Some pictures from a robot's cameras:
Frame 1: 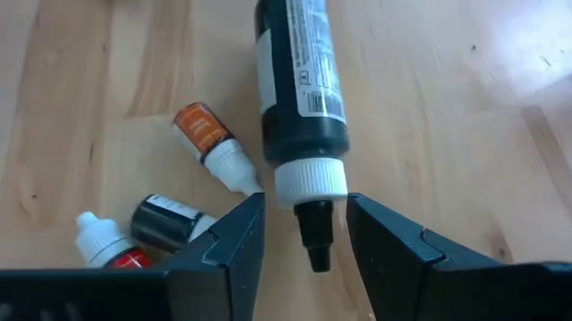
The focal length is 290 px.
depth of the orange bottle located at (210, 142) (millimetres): 118
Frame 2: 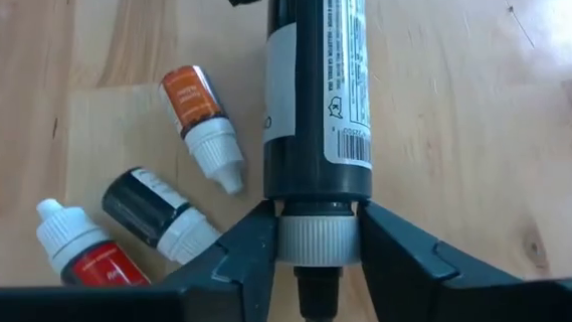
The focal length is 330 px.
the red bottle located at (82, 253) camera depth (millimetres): 99
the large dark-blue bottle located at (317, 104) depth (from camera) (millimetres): 90
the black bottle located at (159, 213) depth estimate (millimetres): 103
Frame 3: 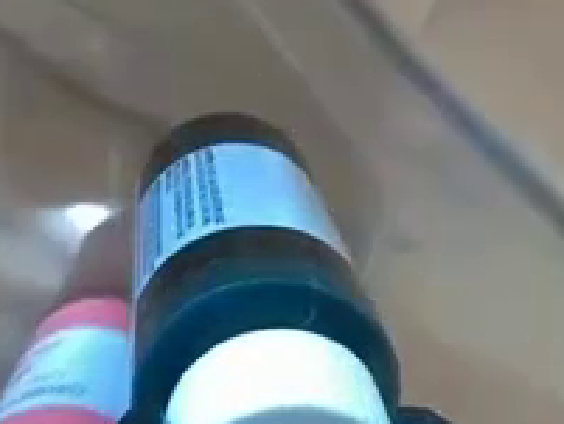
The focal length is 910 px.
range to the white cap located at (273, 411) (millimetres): 93
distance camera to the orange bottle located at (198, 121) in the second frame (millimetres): 110
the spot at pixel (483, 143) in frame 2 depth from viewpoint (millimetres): 128
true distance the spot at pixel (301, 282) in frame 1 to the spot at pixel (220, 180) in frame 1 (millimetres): 55
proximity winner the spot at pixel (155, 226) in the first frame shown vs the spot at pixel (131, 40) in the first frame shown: spot at pixel (155, 226) in the first frame shown
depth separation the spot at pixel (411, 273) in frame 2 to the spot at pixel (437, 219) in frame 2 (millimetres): 53
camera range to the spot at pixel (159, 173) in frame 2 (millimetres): 122
